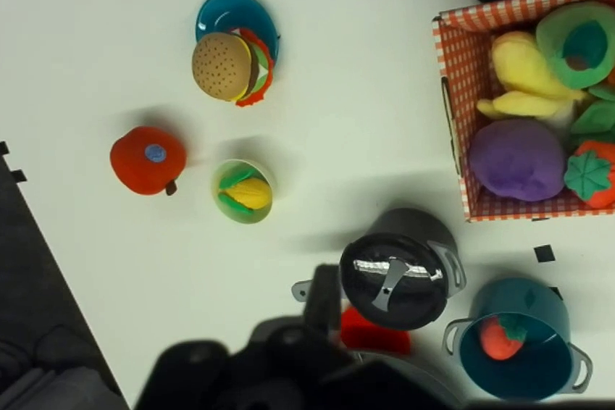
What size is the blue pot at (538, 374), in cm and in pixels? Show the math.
Actual size ≈ 12.2 cm
Edge pixels: (483, 389), (565, 307)
Size in the image = √((565 - 483)² + (389 - 307)²) = 116 px
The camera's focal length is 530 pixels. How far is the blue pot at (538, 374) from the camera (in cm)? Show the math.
Depth = focal length · actual size / size in the image = 530 · 12.2 / 116 = 55.7 cm
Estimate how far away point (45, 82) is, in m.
0.663
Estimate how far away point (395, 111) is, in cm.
55.2
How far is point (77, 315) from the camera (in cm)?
202.6
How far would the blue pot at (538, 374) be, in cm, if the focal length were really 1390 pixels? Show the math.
Depth = focal length · actual size / size in the image = 1390 · 12.2 / 116 = 146.2 cm
